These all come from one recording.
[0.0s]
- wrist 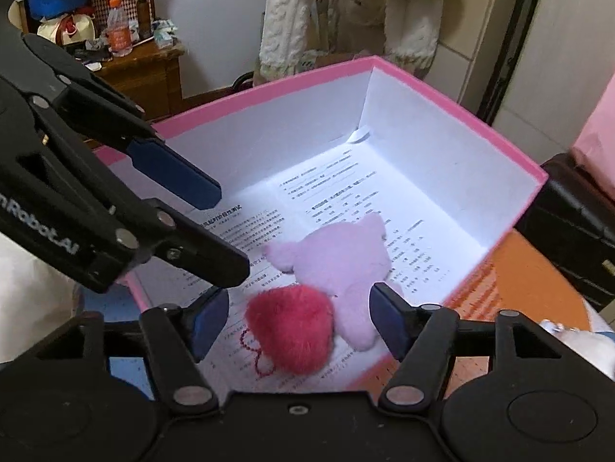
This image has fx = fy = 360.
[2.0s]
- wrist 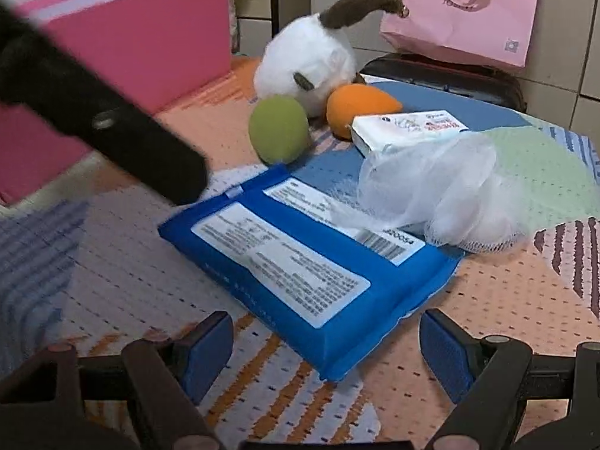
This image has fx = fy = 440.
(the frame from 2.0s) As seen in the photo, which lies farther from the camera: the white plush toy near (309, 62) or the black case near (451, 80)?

black case

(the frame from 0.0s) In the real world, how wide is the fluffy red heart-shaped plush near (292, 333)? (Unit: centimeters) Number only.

5.8

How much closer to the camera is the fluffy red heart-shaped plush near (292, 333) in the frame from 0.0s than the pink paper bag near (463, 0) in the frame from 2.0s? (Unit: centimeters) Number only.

57.0

